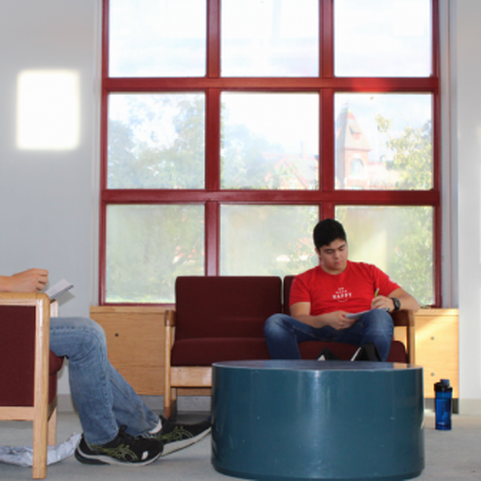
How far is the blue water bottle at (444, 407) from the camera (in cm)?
367.6
